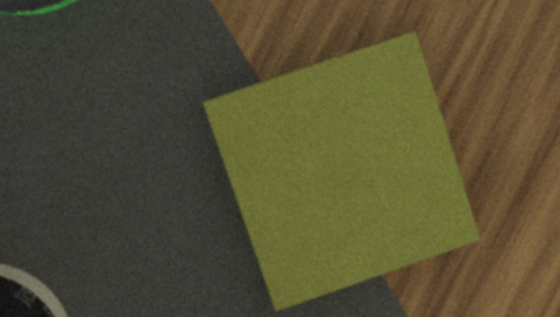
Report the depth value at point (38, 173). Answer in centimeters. 32 centimeters
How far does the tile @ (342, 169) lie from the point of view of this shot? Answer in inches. 12 inches
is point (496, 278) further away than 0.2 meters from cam yes
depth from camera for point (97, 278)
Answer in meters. 0.32 meters
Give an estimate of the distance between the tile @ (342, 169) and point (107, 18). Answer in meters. 0.07 meters
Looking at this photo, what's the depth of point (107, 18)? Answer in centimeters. 32 centimeters
